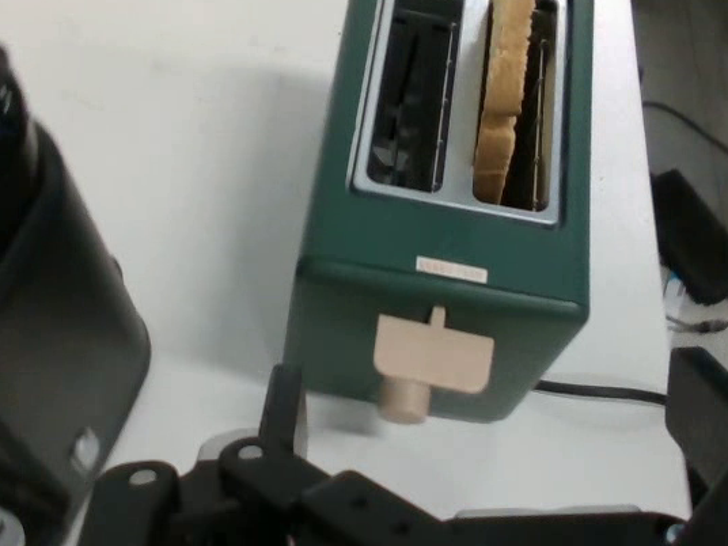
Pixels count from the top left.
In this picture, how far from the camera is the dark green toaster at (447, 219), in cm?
35.8 centimetres
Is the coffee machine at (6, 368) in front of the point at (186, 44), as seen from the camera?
Yes
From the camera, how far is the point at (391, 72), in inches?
18.9 inches
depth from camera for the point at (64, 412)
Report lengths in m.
0.371 metres
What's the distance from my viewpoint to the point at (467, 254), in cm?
35.1 centimetres
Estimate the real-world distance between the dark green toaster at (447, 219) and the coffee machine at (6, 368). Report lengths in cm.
18.7 centimetres
